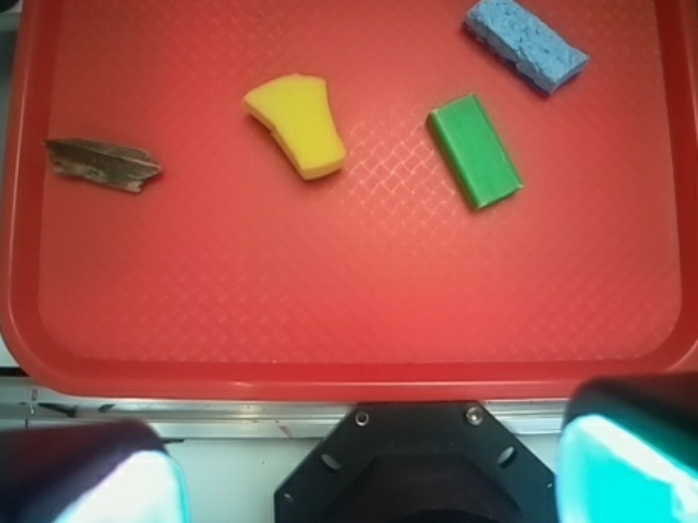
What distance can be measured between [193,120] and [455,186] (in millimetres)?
156

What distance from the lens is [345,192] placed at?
284 millimetres

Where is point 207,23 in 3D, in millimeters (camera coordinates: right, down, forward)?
(-85, -142, 296)

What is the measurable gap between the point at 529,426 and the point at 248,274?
0.585ft

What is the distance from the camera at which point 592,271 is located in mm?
274

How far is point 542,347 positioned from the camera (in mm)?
273

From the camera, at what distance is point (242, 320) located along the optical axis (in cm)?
28.3

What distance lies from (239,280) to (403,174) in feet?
0.361

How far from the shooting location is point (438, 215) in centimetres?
28.0

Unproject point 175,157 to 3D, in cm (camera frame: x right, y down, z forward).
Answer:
(-10.0, -6.0, 29.1)

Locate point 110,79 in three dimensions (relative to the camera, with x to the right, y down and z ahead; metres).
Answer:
(-0.143, -0.108, 0.297)

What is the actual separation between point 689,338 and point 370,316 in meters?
0.177

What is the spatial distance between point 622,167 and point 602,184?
16mm

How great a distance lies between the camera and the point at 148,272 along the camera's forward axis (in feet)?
0.946

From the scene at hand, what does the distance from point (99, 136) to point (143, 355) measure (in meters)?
0.131

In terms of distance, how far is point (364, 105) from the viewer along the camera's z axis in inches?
11.28

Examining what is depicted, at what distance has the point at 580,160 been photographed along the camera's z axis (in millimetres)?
278

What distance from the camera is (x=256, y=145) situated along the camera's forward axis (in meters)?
0.289
